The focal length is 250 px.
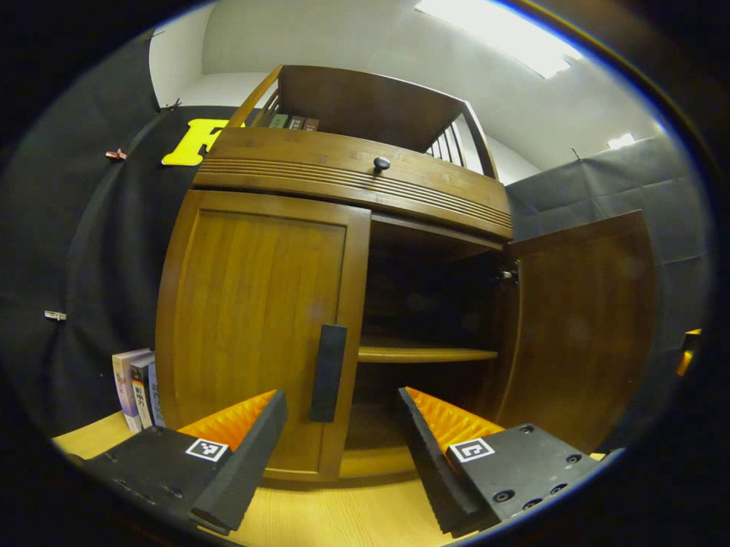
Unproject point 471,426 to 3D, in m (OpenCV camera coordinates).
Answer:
(0.053, 0.081, 0.086)

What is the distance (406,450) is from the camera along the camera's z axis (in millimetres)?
419

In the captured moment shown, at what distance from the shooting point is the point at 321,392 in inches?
10.22

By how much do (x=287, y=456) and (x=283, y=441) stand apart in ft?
0.136

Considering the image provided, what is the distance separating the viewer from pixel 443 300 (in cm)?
59.5

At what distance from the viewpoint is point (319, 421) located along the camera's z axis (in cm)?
25.2

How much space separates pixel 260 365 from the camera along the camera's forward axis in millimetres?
272

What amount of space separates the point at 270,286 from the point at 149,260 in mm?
646

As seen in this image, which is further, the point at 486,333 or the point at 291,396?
the point at 486,333

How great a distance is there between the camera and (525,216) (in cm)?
105.9

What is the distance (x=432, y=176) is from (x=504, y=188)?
0.188 meters

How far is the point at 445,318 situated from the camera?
57.2 centimetres

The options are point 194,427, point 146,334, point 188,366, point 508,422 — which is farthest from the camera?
point 146,334

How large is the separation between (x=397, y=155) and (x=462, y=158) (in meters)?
0.343

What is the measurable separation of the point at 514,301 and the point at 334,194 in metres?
0.355

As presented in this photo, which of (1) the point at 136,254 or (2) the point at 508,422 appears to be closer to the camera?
(2) the point at 508,422

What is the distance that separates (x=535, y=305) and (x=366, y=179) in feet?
1.147

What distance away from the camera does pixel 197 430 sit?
69mm

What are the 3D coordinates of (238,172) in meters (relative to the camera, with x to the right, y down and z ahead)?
(-0.183, -0.173, 0.295)

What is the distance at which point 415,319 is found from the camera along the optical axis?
69.6cm

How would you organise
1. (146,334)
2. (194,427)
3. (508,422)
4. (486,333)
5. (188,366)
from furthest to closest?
(146,334)
(486,333)
(508,422)
(188,366)
(194,427)

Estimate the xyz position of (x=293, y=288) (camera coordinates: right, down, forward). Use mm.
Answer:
(-91, 21, 299)

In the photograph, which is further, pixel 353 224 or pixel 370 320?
pixel 370 320
